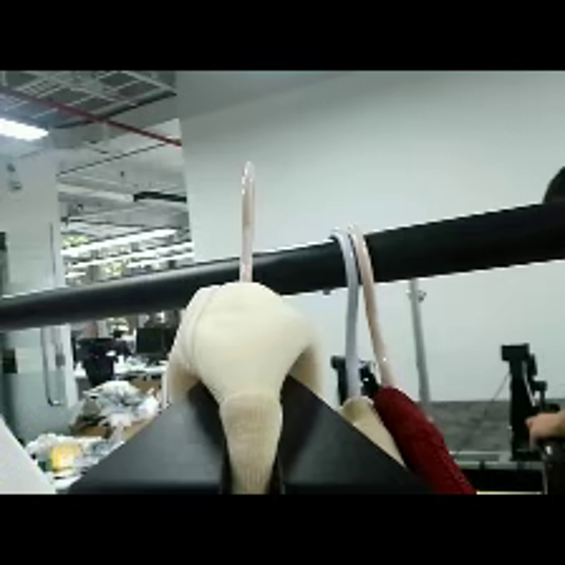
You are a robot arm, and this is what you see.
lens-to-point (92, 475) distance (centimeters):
14.6
